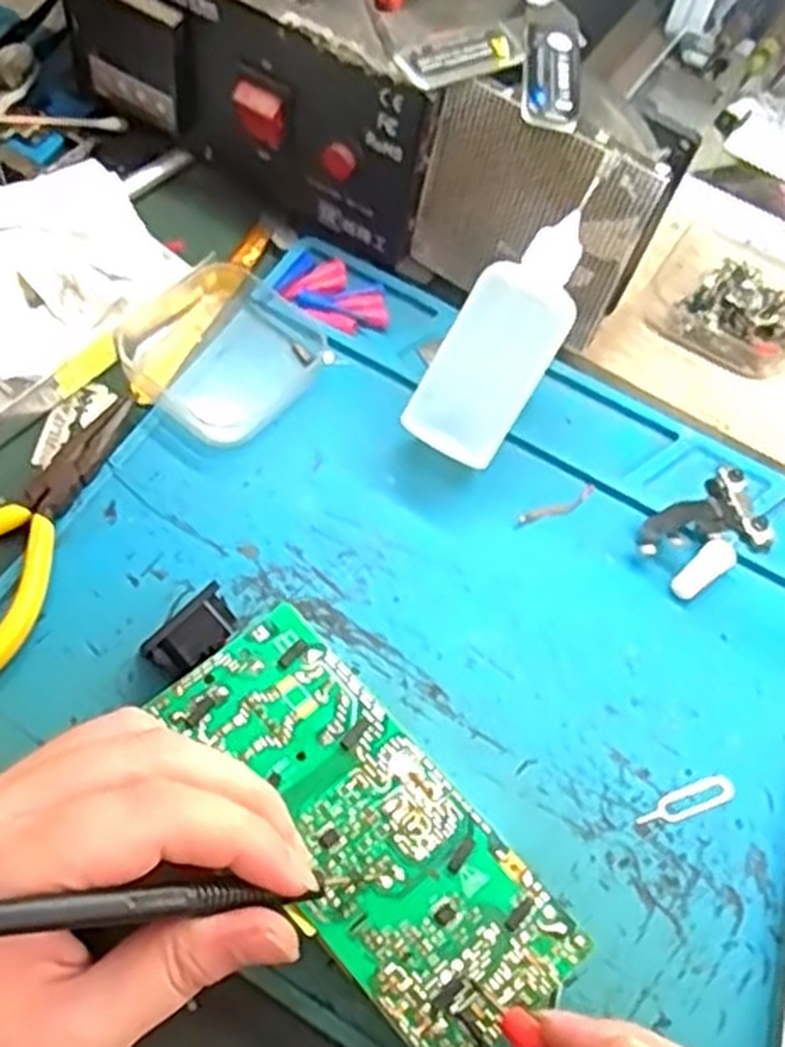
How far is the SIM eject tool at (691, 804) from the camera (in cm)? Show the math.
Edge pixels: (636, 824), (733, 783)
Physical size across the view ~ 3.3 cm
Size in pixels = sqrt((733 - 636)**2 + (824 - 783)**2) = 105 px
Focal length ~ 970 px
Depth = focal length * physical size / size in pixels = 970 * 3.3 / 105 = 30.5 cm
